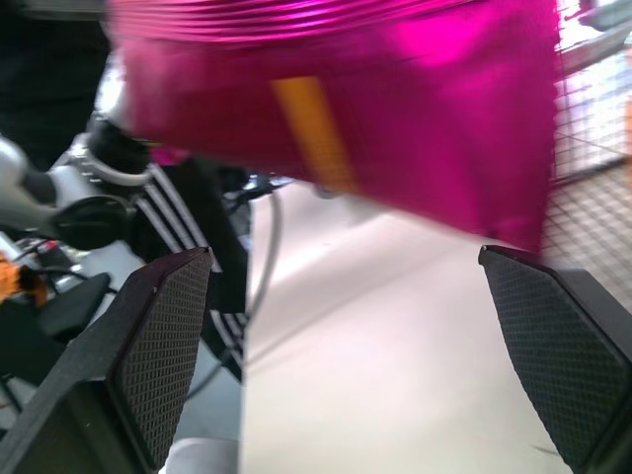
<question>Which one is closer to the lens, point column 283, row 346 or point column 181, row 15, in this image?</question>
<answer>Point column 181, row 15 is closer.</answer>
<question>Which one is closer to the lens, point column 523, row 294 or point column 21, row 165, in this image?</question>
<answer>Point column 523, row 294 is closer.</answer>
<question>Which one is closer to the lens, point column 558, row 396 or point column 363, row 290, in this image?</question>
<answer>Point column 558, row 396 is closer.</answer>
